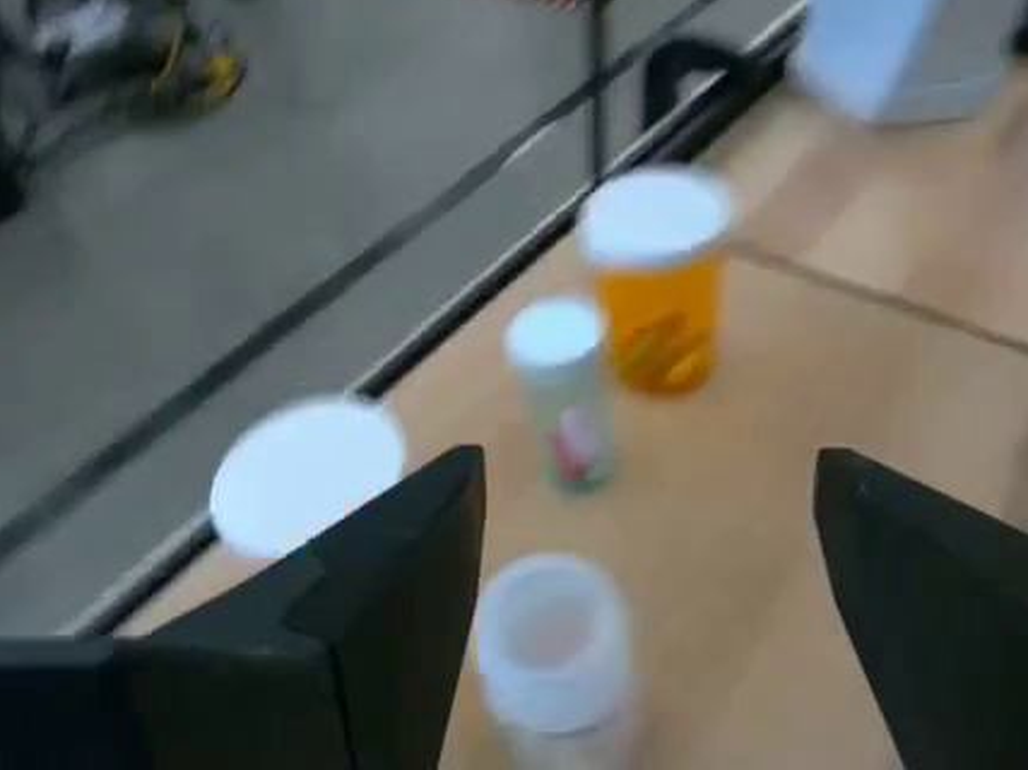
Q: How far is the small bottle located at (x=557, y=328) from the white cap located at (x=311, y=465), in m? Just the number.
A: 0.072
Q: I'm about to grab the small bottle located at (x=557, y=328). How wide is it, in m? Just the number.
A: 0.022
